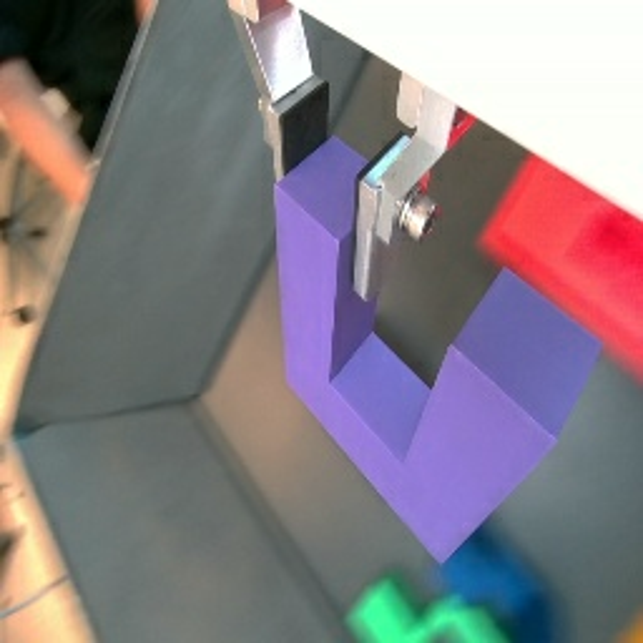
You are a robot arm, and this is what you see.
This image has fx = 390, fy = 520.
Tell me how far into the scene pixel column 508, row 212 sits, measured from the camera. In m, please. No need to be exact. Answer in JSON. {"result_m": 0.34}
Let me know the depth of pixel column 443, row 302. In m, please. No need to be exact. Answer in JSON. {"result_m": 0.41}
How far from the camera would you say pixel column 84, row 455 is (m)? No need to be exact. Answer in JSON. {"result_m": 0.51}
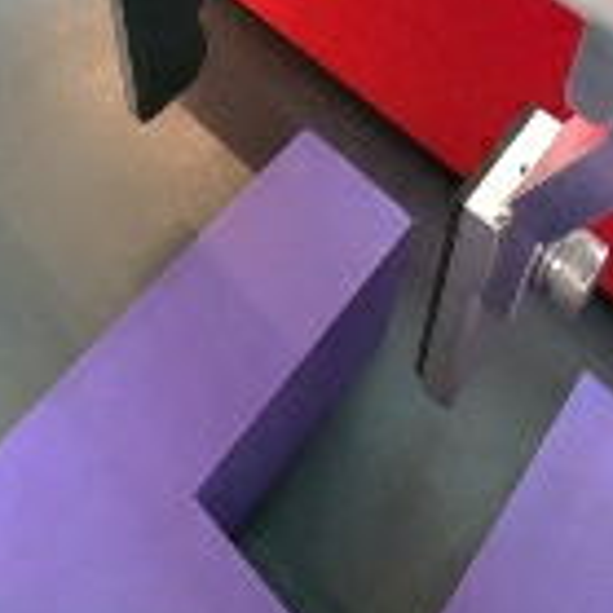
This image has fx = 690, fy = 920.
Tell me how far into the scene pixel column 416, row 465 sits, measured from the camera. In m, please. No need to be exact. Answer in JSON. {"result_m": 0.15}
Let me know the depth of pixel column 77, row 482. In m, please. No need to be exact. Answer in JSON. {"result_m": 0.11}
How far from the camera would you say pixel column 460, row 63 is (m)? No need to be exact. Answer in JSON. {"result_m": 0.17}
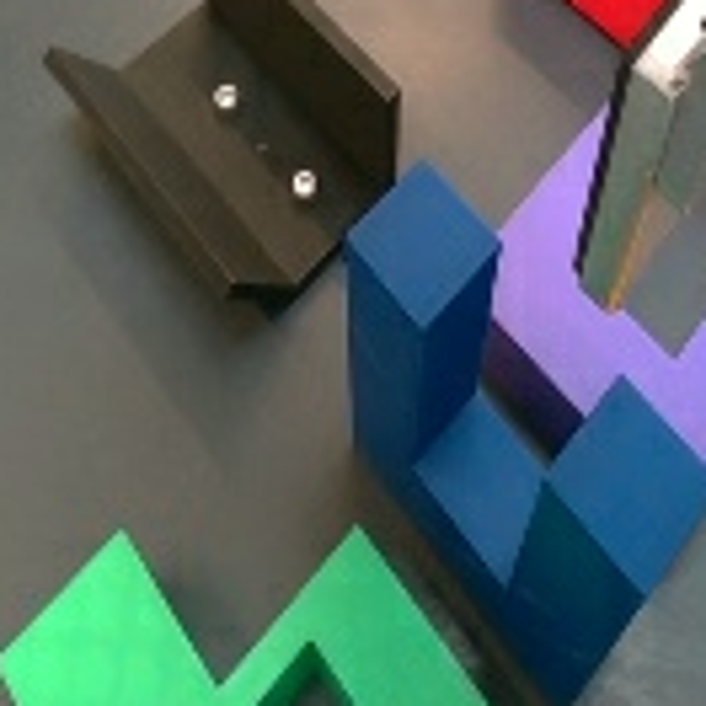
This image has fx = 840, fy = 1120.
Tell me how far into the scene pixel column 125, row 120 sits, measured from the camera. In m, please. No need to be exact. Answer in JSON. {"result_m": 0.33}
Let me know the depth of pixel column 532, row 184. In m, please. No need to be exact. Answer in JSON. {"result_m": 0.35}
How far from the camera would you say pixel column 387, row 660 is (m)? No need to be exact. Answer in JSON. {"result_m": 0.25}
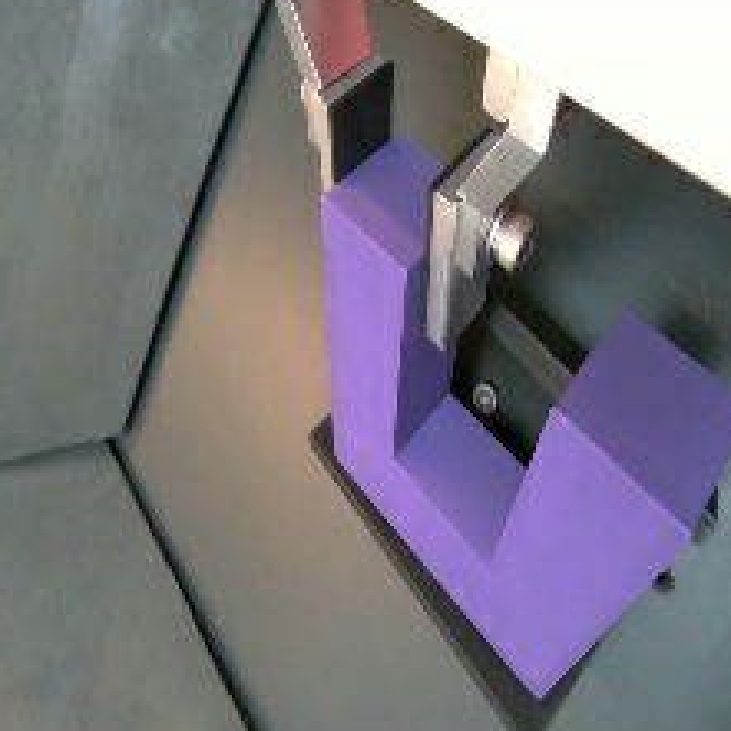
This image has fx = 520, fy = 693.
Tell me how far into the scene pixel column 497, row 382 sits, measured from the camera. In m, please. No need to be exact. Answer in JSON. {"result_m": 0.20}
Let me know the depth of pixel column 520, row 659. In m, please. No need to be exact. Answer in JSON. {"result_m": 0.17}
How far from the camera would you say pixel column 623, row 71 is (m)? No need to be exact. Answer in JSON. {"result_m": 0.06}
